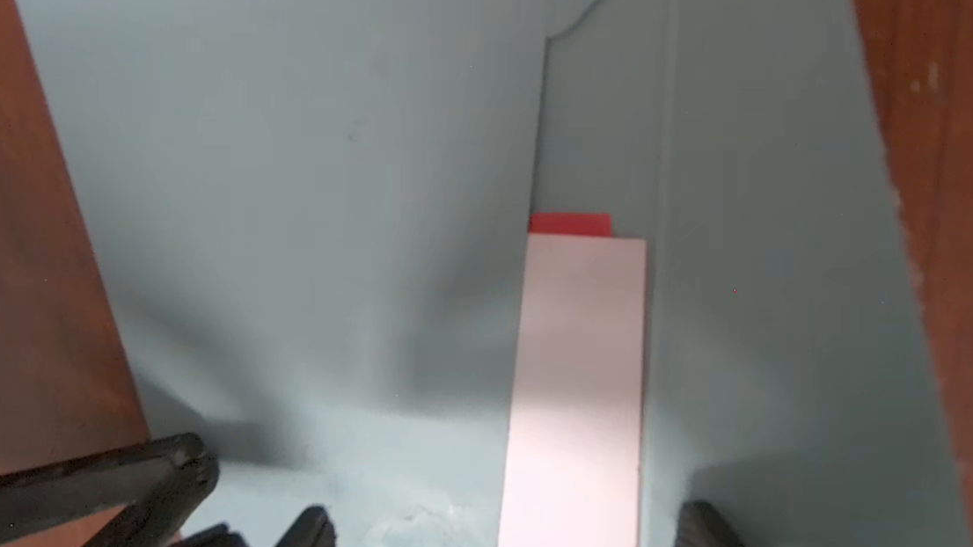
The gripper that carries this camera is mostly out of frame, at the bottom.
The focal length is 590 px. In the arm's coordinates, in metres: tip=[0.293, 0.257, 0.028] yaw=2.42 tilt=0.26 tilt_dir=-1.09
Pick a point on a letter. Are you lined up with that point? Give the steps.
Letter: at (578, 417)
Where the gripper would land: (521, 454)
Offset right in the image ≈ 0.011 m
Offset up in the image ≈ 0.011 m
Image right, in the arm's axes = (cos(yaw), sin(yaw)) = (cos(2.42), sin(2.42)) = (-0.751, 0.661)
Image up, in the arm's axes = (-sin(yaw), cos(yaw)) = (-0.661, -0.751)
Move = offset right × image right + offset up × image up = 0.011 × (-0.751, 0.661) + 0.011 × (-0.661, -0.751) = (-0.016, -0.001) m
Goal = tip + move = (0.293, 0.257) + (-0.016, -0.001) = (0.277, 0.256) m
Length of the move = √((-0.016)² + (-0.001)²) = 0.016 m
Lined up (within 0.02 m)? 0.016 < 0.02, so yes
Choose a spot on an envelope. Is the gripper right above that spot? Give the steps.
Envelope: at (290, 144)
Where the gripper would land: (521, 454)
Offset right in the image ≈ -0.040 m
Offset up in the image ≈ 0.053 m
Image right, in the arm's axes = (cos(yaw), sin(yaw)) = (cos(2.42), sin(2.42)) = (-0.751, 0.661)
Image up, in the arm's axes = (-sin(yaw), cos(yaw)) = (-0.661, -0.751)
Move = offset right × image right + offset up × image up = -0.040 × (-0.751, 0.661) + 0.053 × (-0.661, -0.751) = (-0.005, -0.066) m
Goal = tip + move = (0.293, 0.257) + (-0.005, -0.066) = (0.288, 0.191) m
Length of the move = √((-0.005)² + (-0.066)²) = 0.066 m
Lined up (within 0.02 m)? 0.066 ≥ 0.02, so no
